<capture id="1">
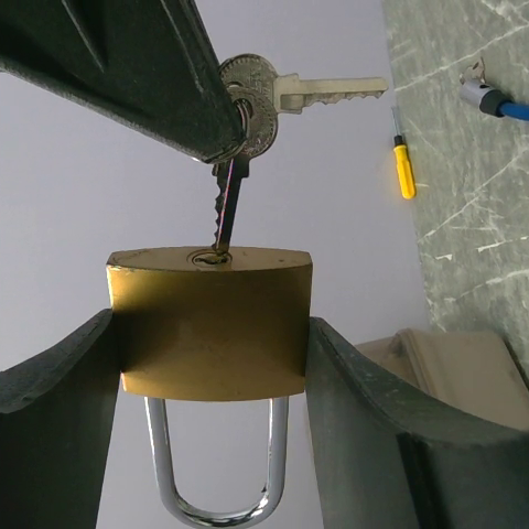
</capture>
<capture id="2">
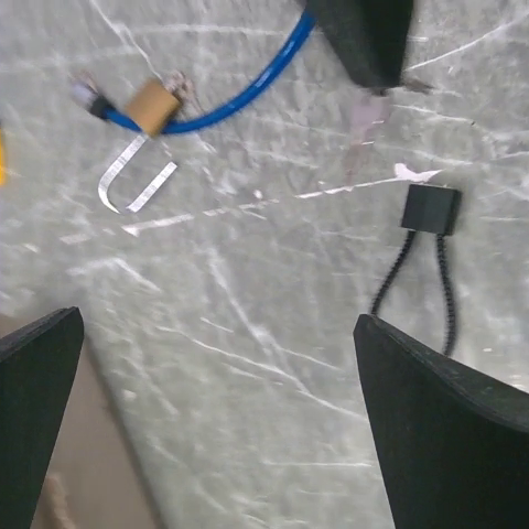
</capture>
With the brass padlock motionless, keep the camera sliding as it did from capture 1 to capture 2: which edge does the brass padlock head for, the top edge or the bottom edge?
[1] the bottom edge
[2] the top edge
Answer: 2
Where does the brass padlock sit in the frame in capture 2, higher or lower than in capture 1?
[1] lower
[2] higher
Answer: 2
